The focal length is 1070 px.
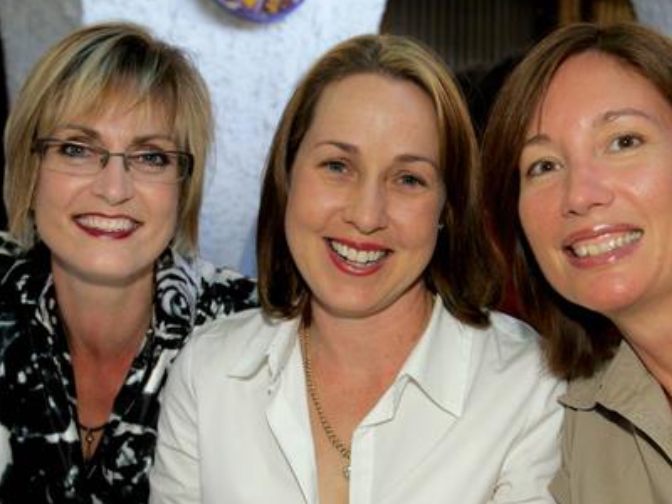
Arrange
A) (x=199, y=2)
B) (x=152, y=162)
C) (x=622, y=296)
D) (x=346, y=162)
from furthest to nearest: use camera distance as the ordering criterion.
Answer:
(x=199, y=2) > (x=152, y=162) > (x=346, y=162) > (x=622, y=296)

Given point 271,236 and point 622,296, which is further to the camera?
point 271,236

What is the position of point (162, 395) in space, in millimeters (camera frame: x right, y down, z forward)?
(-331, 274, 2037)

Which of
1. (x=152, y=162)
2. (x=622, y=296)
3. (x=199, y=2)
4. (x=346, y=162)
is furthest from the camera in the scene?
(x=199, y=2)

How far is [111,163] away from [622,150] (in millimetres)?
981

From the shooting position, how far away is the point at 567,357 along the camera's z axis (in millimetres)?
1737

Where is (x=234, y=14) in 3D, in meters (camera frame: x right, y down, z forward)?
(-0.28, -0.65, 2.92)

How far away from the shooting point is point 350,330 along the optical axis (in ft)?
6.02

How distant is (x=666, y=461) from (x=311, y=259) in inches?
25.3

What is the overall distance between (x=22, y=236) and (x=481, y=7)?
8042mm

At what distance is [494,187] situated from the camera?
1.70 m

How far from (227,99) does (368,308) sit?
4.61ft

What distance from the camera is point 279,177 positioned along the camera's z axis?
6.28 ft

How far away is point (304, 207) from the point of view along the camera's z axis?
5.82 ft

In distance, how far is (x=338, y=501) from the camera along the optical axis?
1.73 meters

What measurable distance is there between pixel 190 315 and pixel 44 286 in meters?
0.30

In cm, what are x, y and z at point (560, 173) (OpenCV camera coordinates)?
(33, -11, 156)

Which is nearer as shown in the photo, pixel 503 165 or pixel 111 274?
pixel 503 165

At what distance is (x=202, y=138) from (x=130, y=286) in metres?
0.33

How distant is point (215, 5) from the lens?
2.92 meters

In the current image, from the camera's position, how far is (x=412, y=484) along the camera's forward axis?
5.51 feet

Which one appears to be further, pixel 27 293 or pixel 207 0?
pixel 207 0

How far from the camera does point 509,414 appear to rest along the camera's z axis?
1.70 metres
